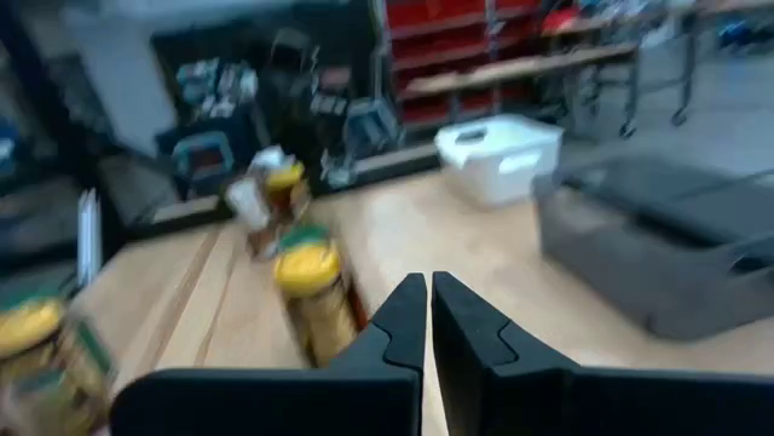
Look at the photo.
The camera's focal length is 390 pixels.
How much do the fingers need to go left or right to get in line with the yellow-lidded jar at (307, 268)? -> 6.6 cm to the left.
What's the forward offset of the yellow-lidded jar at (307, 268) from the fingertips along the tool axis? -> 14.3 cm.
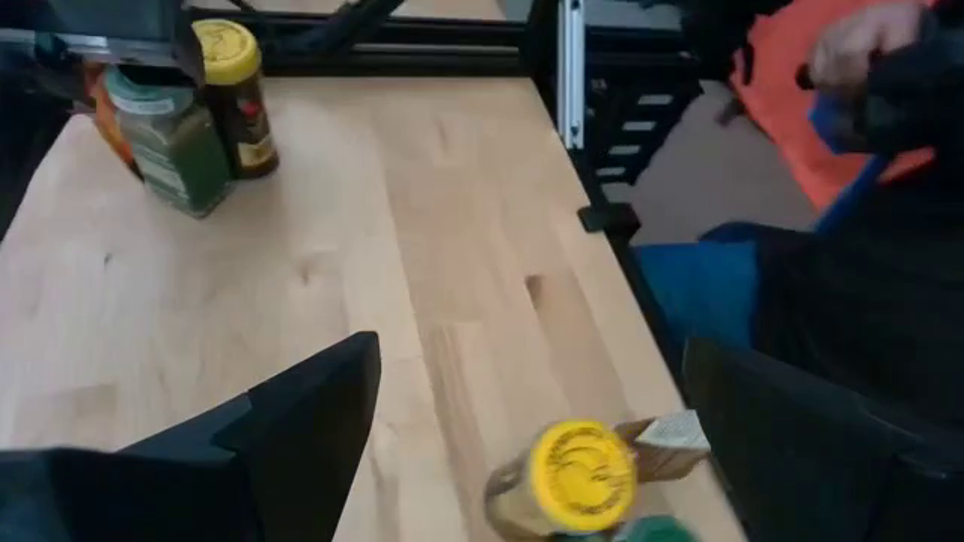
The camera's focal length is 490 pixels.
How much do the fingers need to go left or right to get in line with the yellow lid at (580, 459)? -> 3.3 cm to the right.
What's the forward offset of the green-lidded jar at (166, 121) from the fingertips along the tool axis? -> 20.7 cm.
